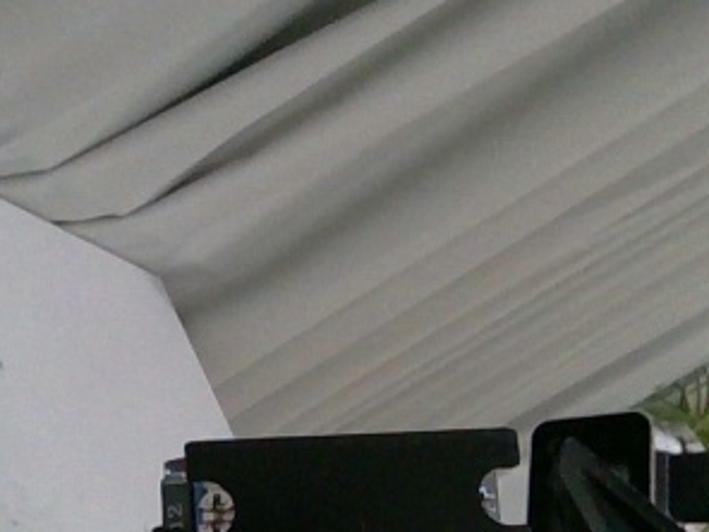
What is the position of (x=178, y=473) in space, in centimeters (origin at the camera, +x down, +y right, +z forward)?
(2.0, -1.7, 9.1)

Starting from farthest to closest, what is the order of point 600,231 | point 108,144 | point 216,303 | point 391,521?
point 600,231 → point 216,303 → point 108,144 → point 391,521

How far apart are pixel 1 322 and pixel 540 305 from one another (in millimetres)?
930

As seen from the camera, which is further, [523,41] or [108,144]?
[523,41]

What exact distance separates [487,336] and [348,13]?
0.77 meters

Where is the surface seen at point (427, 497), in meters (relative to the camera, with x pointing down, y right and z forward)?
(0.021, 0.007, 0.088)

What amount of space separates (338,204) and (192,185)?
0.660ft

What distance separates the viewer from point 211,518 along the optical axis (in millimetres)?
85

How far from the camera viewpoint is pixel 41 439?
0.62m

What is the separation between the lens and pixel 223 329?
1.07 m

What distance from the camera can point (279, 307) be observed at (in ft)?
3.48

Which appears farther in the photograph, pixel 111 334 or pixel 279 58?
pixel 111 334

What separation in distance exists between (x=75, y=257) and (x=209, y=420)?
0.691 feet

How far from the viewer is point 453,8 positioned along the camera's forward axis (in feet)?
2.69

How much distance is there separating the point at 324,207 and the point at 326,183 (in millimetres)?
46

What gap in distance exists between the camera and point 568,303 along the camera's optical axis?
1485 millimetres

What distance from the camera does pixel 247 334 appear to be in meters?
1.07

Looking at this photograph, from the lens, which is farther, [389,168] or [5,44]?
[389,168]

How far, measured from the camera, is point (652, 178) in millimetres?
1223

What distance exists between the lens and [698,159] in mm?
1213

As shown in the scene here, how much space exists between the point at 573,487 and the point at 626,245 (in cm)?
121.9

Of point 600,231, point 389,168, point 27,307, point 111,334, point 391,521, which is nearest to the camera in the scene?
point 391,521

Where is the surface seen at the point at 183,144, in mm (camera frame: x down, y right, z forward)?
(-99, -142, 790)
